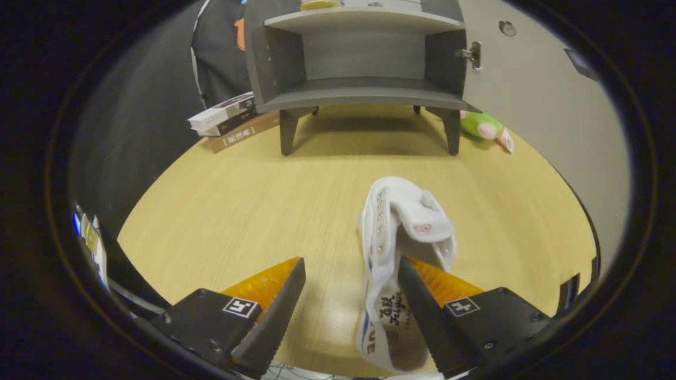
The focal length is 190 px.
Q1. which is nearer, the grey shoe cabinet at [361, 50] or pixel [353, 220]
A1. pixel [353, 220]

